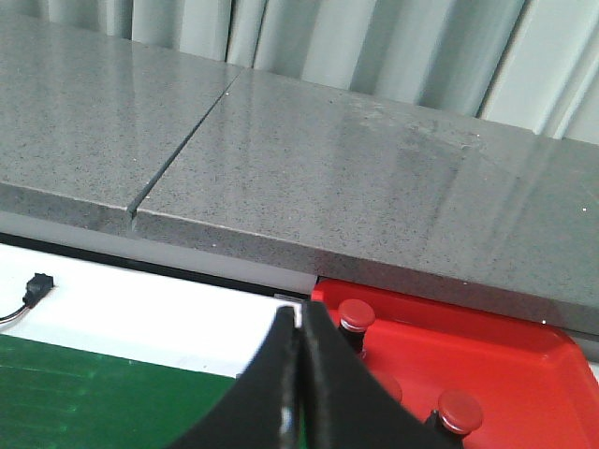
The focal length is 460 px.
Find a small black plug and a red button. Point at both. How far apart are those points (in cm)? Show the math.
Small black plug: pixel (40, 284), depth: about 50.9 cm
Red button: pixel (460, 412), depth: about 39.3 cm
Offset in the image plane: about 42.8 cm
Depth offset = 50.9 - 39.3 = 11.6 cm
Distance = sqrt(offset in the image plane^2 + depth offset^2) = sqrt(42.8^2 + 11.6^2) = 44.3 cm
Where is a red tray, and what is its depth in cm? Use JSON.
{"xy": [529, 376], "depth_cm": 54.8}
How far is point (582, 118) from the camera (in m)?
1.047
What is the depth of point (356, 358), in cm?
8.7
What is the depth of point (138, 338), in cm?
48.8
